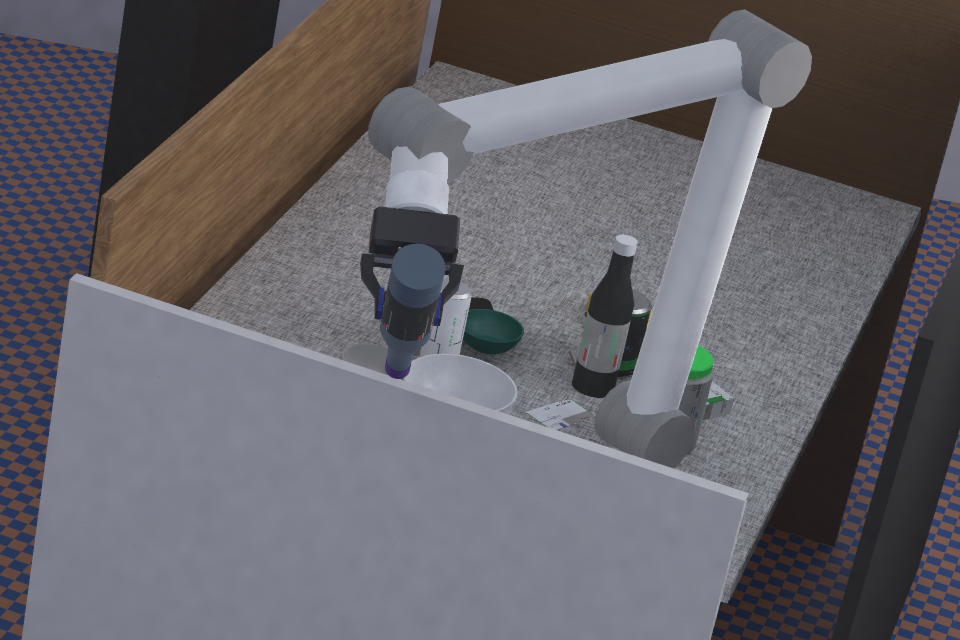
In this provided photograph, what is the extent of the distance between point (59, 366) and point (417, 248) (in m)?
0.597

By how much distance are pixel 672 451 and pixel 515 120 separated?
1.736 ft

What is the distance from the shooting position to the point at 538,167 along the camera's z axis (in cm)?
477.8

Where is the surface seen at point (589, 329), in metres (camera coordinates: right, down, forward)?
(0.149, 0.013, 4.122)

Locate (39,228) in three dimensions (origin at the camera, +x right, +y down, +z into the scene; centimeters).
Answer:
(-83.1, -17.3, 570.7)

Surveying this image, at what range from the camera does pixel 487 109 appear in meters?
3.586

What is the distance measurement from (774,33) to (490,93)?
0.351 m

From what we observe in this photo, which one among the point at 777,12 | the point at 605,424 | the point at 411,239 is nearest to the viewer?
the point at 411,239

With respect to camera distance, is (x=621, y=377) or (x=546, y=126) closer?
(x=546, y=126)

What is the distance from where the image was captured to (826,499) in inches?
203.91

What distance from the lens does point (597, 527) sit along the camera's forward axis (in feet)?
11.815

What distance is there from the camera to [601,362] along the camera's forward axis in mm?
4131

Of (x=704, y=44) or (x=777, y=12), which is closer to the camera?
(x=704, y=44)

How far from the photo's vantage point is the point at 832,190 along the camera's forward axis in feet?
16.091

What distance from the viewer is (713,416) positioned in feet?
13.666

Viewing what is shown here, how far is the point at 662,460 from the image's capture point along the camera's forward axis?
385.7cm

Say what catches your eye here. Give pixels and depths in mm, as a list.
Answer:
- bowl (492, 331): 4252 mm
- bottle (607, 324): 4103 mm

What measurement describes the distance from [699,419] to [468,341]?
0.359 meters
